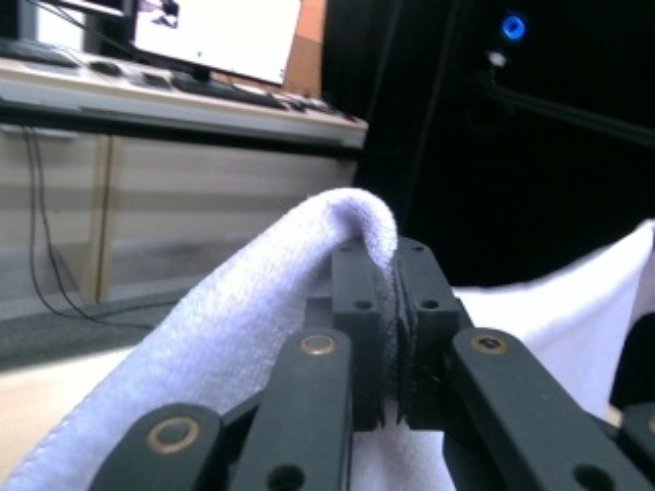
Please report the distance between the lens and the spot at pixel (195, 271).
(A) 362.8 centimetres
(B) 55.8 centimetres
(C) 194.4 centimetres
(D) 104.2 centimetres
(C)
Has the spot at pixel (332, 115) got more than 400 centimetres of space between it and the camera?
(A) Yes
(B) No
(B)
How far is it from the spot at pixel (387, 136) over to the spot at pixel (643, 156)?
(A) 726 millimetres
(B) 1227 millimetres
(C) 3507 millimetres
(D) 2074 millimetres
(A)
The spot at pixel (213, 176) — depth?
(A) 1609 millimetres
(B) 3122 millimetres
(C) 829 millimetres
(A)
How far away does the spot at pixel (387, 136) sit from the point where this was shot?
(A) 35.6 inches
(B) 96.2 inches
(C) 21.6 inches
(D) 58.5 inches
(D)
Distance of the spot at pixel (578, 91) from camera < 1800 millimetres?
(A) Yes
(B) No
(A)
